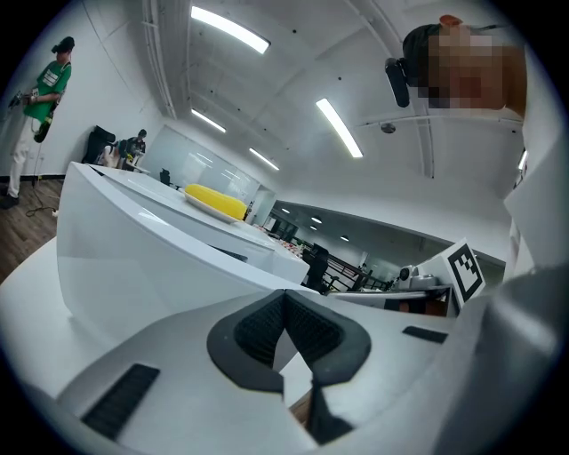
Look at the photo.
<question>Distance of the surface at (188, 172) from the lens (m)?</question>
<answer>The depth is 3.802m.</answer>
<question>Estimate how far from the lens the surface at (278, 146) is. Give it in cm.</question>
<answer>449.9cm.</answer>
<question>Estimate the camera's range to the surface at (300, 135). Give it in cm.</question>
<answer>The surface at (300, 135) sits about 349.8cm away.</answer>
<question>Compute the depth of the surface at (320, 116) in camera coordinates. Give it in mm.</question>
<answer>It's about 2541mm away.</answer>
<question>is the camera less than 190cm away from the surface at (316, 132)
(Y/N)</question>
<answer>N.</answer>
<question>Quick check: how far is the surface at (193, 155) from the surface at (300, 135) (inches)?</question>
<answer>Around 142.5in.</answer>
